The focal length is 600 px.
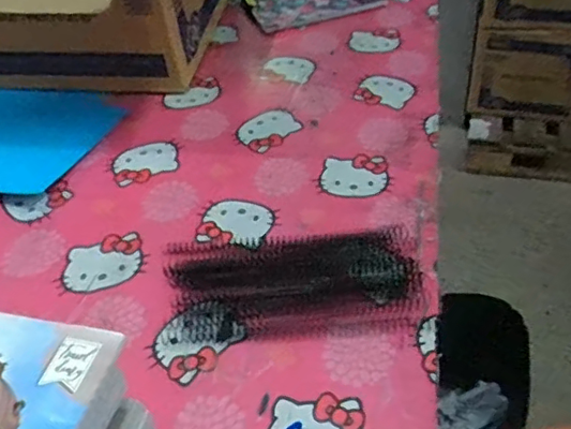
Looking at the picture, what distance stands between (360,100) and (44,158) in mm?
407

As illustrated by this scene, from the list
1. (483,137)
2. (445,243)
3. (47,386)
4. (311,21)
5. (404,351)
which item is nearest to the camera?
(47,386)

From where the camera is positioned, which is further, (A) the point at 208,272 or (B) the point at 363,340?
(A) the point at 208,272

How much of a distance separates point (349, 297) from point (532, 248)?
1.296 meters

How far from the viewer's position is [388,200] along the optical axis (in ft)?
2.201

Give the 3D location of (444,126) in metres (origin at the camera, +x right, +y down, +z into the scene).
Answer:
(0.491, -0.274, 1.847)

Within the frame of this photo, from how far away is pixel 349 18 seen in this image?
963 mm

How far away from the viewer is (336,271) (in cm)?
58.6

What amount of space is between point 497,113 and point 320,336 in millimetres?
1529

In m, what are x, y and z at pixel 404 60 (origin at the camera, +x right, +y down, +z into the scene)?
(0.173, -0.223, 0.868)

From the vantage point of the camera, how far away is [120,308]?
59.2cm

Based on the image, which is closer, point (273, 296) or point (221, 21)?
point (273, 296)

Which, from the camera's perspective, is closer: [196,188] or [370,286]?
[370,286]

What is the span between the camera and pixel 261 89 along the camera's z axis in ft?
2.792

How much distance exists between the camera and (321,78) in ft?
2.765

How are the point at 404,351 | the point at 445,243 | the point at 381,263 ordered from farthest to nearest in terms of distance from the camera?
the point at 445,243 > the point at 381,263 > the point at 404,351

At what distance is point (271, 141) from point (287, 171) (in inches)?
2.46

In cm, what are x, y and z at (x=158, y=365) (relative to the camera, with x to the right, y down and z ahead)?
(-11.3, 13.4, 54.3)

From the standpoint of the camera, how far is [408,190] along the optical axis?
0.677 m

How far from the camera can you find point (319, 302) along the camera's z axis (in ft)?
1.857

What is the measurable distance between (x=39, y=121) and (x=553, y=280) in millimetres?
1402

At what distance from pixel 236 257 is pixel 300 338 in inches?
4.63

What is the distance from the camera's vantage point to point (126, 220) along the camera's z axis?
2.210 ft
